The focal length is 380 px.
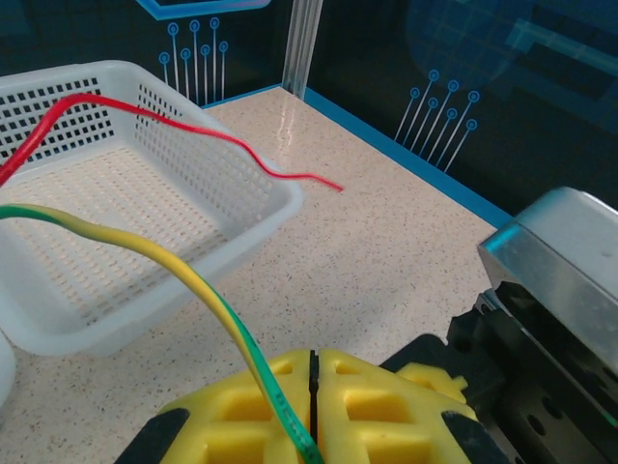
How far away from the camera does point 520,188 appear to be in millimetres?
581

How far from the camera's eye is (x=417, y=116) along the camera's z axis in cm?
64.8

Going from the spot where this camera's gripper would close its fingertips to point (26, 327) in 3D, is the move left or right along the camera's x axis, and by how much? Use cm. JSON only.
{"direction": "left", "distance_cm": 18.3}

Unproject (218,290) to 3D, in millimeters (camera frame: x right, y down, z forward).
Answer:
(-97, 64, 406)

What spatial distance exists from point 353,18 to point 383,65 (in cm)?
9.6

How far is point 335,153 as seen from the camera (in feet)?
2.048

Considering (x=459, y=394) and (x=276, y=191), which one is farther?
(x=276, y=191)

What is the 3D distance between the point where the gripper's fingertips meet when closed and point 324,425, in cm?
3.4

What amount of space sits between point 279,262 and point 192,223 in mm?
115

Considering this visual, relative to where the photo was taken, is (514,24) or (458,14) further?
(458,14)

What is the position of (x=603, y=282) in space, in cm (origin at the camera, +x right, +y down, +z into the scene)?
(5.4, 0.9, 6.8)

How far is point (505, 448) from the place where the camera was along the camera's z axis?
0.140m

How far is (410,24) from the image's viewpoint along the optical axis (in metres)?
0.586

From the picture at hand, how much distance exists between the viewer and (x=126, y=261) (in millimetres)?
400

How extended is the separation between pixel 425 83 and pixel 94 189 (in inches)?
20.36

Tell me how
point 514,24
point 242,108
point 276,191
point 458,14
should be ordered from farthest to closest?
point 242,108
point 458,14
point 514,24
point 276,191

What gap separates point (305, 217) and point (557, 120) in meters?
0.370

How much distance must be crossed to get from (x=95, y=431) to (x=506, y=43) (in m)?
0.643

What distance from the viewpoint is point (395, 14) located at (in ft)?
1.952

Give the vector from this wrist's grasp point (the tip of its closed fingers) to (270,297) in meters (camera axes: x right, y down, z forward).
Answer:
(-0.043, 0.038, 0.319)

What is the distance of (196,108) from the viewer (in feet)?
1.452

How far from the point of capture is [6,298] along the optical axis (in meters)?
0.251

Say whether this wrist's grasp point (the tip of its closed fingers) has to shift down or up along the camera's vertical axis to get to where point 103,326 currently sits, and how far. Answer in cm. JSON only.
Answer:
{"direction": "down", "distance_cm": 2.9}

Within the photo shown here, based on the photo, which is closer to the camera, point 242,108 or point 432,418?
point 432,418

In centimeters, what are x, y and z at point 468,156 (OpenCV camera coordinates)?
(26.3, -12.4, 61.6)

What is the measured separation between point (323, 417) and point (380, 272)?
41.3 centimetres

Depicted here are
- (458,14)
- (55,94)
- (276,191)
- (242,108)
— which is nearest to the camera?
(276,191)
